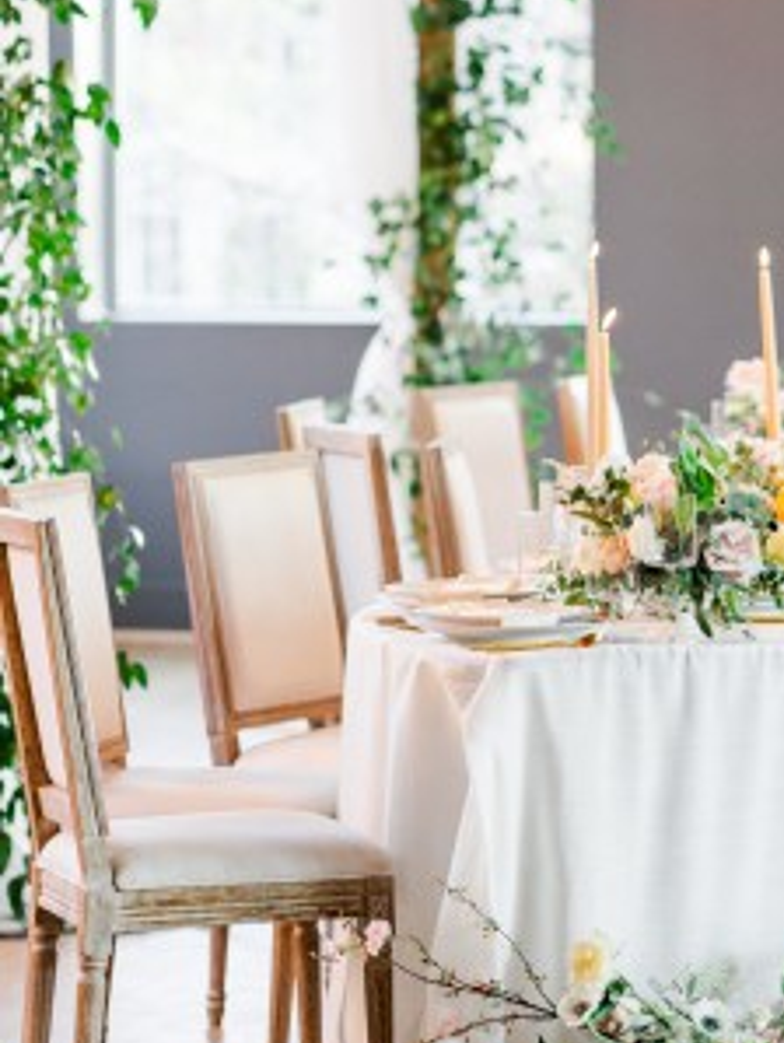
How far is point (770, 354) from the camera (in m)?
8.583
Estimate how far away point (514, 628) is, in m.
7.106
